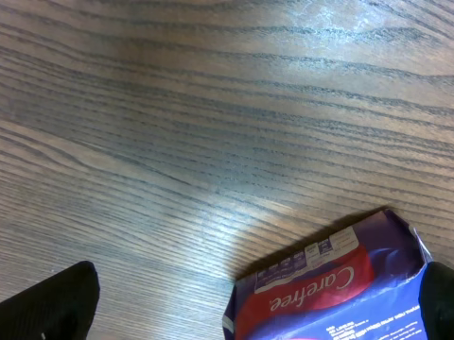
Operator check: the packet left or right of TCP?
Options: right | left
right
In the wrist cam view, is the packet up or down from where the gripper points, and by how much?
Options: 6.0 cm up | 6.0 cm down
6.0 cm down
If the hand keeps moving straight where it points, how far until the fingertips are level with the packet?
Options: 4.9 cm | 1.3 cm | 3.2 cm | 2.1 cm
4.9 cm
